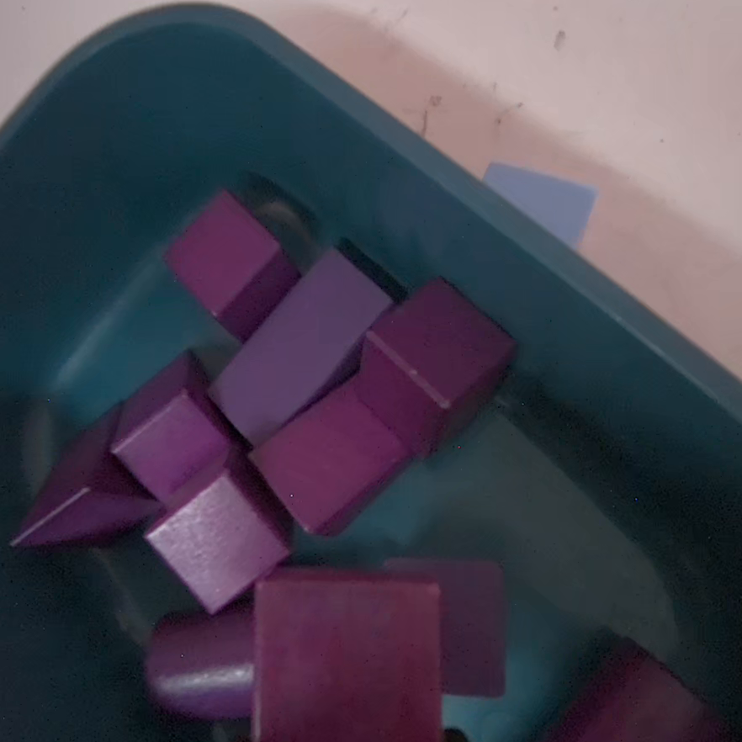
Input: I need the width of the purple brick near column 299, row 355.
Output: 3.1 cm
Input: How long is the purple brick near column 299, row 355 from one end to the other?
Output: 6.1 cm
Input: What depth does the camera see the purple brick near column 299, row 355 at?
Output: 17.9 cm
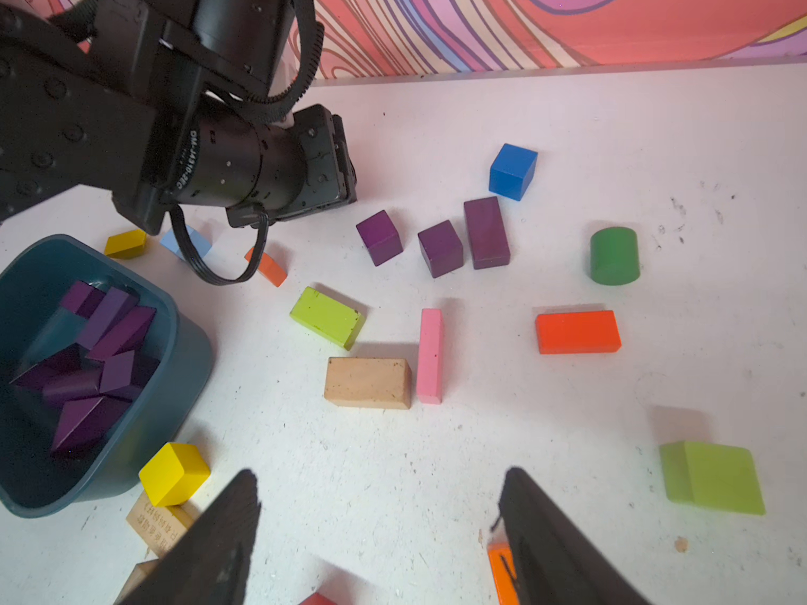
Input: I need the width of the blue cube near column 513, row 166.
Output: 3.5 cm
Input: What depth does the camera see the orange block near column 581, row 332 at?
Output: 25.5 cm
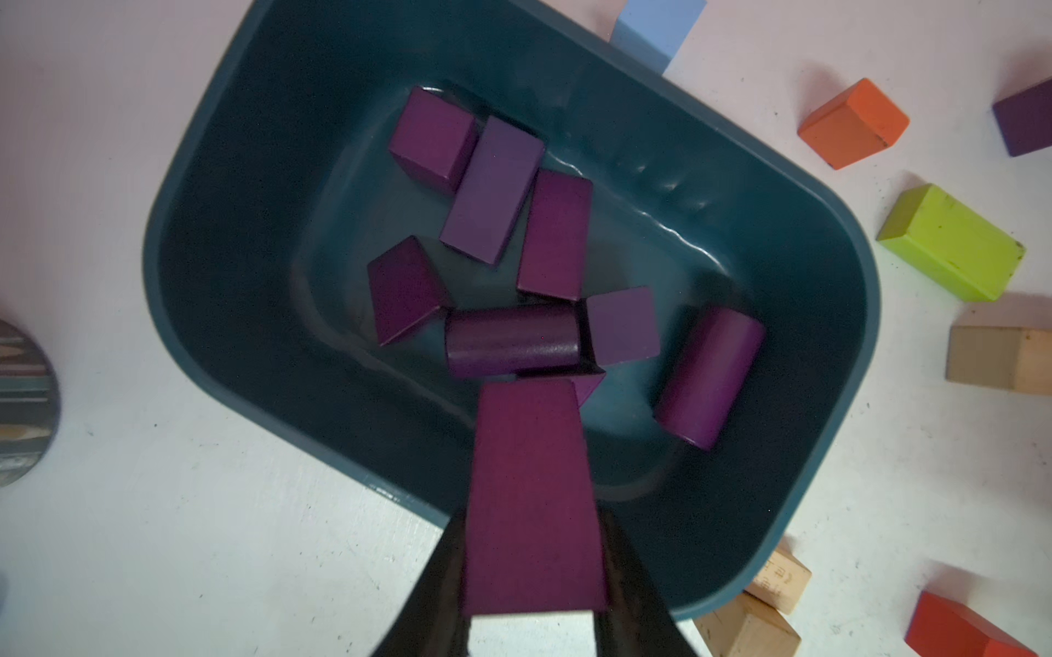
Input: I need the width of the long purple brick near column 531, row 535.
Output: 2.9 cm
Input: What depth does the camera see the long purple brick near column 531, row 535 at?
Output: 8.0 cm
